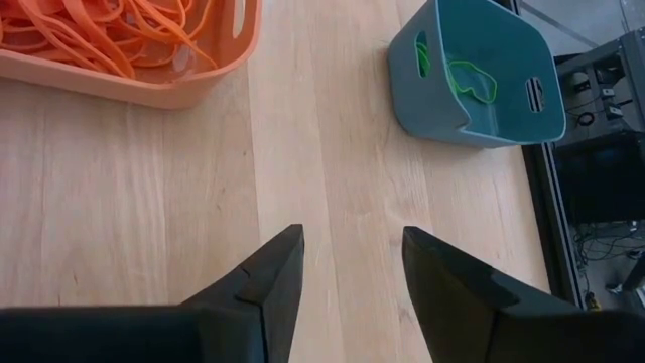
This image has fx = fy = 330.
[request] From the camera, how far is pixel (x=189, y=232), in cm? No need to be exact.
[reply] 16 cm
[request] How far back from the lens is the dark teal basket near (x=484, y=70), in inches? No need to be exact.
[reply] 13 in
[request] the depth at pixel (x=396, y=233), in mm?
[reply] 234 mm
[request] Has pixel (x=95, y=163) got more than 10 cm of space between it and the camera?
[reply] yes
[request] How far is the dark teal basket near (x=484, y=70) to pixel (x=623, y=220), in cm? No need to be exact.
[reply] 196 cm
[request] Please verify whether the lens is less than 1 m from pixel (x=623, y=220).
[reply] no
